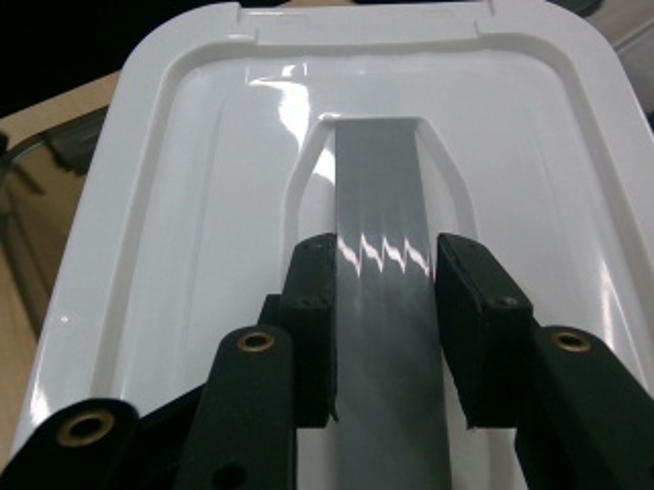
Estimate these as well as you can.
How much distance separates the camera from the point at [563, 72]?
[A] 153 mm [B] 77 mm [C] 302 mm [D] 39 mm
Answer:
[A]
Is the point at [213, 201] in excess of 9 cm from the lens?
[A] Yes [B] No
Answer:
[A]
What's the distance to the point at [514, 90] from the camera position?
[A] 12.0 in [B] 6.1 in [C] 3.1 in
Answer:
[B]
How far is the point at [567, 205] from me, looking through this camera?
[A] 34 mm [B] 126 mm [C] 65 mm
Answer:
[B]
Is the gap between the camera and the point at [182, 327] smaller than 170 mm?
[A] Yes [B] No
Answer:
[A]
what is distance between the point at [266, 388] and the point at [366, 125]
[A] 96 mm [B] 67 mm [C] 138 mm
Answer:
[A]
